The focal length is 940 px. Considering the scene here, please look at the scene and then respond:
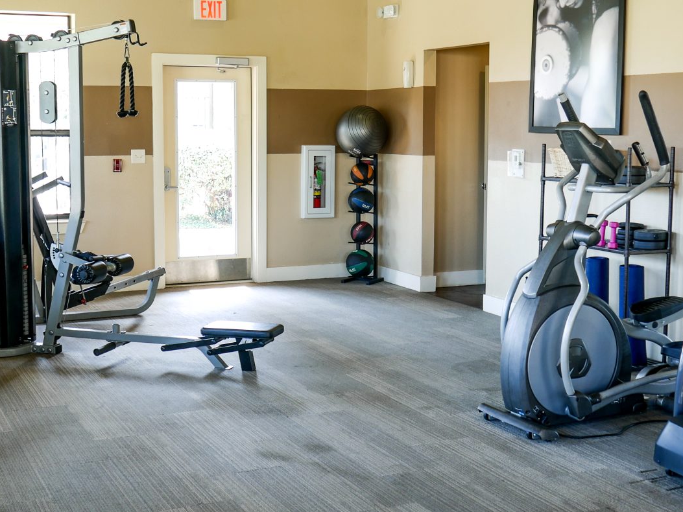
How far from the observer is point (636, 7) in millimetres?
6200

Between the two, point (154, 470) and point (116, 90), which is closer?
point (154, 470)

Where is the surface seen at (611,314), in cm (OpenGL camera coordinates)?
(137, -30, -485)

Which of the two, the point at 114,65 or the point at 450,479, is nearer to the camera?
the point at 450,479

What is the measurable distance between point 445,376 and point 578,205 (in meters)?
1.55

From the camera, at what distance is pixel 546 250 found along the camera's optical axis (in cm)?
458

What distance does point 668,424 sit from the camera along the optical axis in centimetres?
413

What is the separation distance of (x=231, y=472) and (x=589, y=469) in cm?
159

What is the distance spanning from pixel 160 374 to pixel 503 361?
7.27 feet

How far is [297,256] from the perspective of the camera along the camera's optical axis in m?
9.30

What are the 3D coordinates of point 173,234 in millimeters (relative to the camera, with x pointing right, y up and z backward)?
(-1588, 200, -8868)

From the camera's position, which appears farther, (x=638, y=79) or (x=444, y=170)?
(x=444, y=170)

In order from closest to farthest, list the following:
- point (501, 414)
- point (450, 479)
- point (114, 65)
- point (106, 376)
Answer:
point (450, 479) < point (501, 414) < point (106, 376) < point (114, 65)

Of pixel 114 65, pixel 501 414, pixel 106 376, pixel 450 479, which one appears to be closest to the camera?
pixel 450 479

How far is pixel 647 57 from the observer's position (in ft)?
20.2

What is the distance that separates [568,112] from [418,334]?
8.56 feet

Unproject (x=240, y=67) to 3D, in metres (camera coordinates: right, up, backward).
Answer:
(-0.95, 1.79, -8.86)

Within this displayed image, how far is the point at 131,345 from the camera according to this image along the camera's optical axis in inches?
256

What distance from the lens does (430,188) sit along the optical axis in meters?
8.65

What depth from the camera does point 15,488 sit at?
3.94 m

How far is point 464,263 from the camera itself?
9.05 m

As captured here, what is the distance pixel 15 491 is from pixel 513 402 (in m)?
2.35

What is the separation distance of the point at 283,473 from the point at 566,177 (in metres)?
2.06
